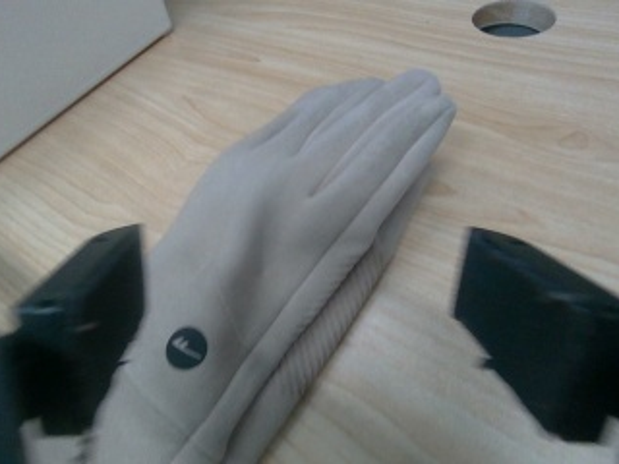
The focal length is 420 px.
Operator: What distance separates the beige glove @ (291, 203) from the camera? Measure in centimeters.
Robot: The beige glove @ (291, 203) sits about 17 cm away.
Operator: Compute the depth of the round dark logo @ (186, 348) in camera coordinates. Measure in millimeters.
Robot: Somewhere near 145 mm.
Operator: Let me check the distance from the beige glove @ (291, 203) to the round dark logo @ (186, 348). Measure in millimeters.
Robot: Around 69 mm.
